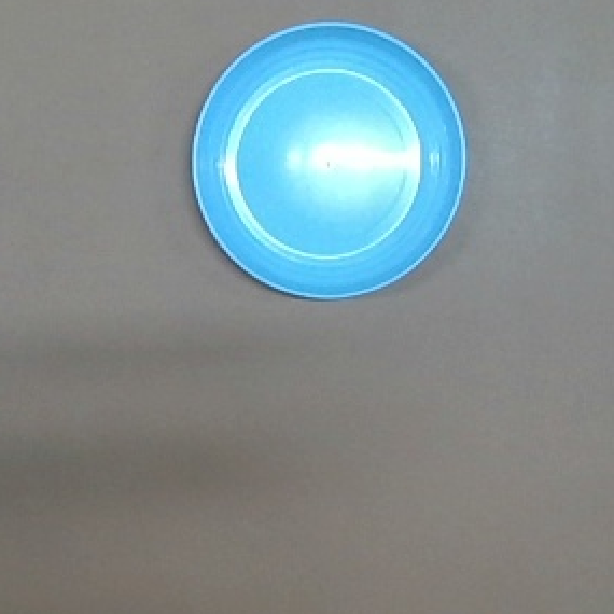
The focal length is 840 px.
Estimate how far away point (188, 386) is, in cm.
65.2
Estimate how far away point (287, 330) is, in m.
0.643
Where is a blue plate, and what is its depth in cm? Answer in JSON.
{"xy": [328, 145], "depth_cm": 61.9}
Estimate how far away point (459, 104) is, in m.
0.617
